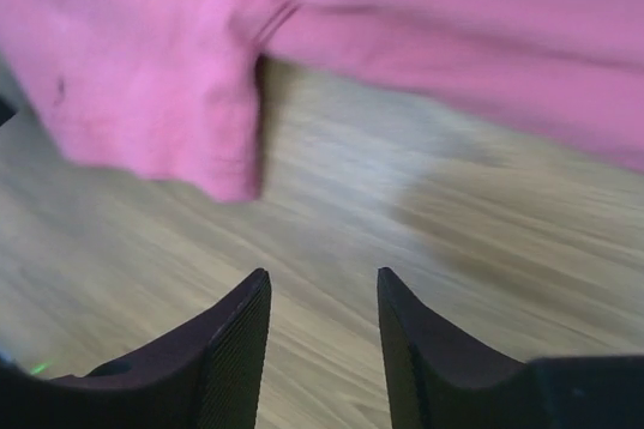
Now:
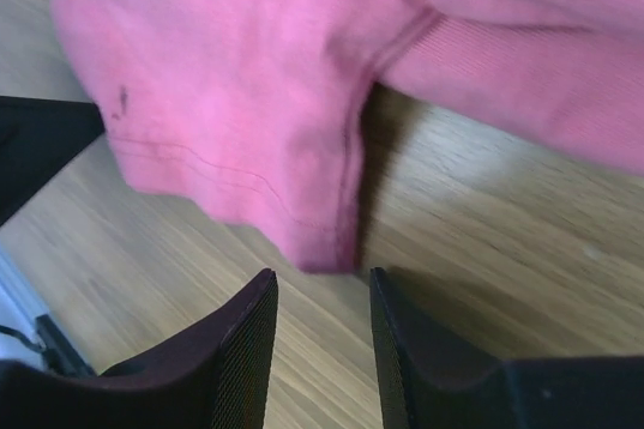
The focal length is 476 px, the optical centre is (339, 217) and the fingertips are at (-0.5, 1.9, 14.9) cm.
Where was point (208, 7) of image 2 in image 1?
[142, 6]
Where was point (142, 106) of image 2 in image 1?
[78, 92]
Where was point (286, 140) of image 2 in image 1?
[202, 100]
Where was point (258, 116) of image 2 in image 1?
[181, 87]
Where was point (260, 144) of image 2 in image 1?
[184, 107]
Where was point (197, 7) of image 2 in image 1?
[134, 6]
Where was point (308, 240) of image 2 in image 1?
[223, 172]
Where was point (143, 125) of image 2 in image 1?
[79, 108]
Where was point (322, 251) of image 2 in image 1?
[233, 180]
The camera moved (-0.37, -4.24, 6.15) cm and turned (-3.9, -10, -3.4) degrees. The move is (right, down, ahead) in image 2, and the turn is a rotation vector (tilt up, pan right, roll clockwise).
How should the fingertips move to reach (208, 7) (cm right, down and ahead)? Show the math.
In image 1: (142, 6)
Lens distortion: small
Corrected for the turn = (142, 6) rotated by (3.9, 10, 3.4) degrees = (242, -30)
Shift in y = -30 - 7 = -37 px
Pixels from centre = -30 - 217 = -247 px
Depth = (focal length * move down - pixels from centre * move ahead) / shift = (476 * (-4.24) - (-247) * 6.15) / (-37) = (-2018.24 - (-1519.05)) / (-37) = -499.19 / (-37) = 13.5 cm
Right of the camera = (x - centre x) * depth / focal length = (208 - 339) * 13.5 / 476 = -3.7 cm
Down from the camera = (y - centre y) * depth / focal length = (7 - 217) * 13.5 / 476 = -6.0 cm
From the fingertips = (right, down, depth) - fingertips = (-3.7, -6.0, 13.5) - (-0.5, 1.9, 14.9) = (-3.2, -7.9, -1.4) cm
If I closed now, would that point be between the fingertips? no
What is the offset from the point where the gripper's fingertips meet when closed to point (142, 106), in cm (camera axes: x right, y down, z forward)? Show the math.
In image 1: (78, 92)
Lens distortion: small
Corrected for the turn = (78, 92) rotated by (3.9, 10, 3.4) degrees = (182, 55)
Shift in y = 55 - 106 = -51 px
Pixels from centre = 55 - 217 = -162 px
Depth = (focal length * move down - pixels from centre * move ahead) / shift = (476 * (-4.24) - (-162) * 6.15) / (-51) = (-2018.24 - (-996.3)) / (-51) = -1021.94 / (-51) = 20.0 cm
Right of the camera ≈ -8.4 cm
Down from the camera ≈ -4.8 cm
From the fingertips = (right, down, depth) - fingertips = (-8.4, -4.8, 20.0) - (-0.5, 1.9, 14.9) = (-7.9, -6.7, 5.1) cm
If I closed now, would that point be between the fingertips? no
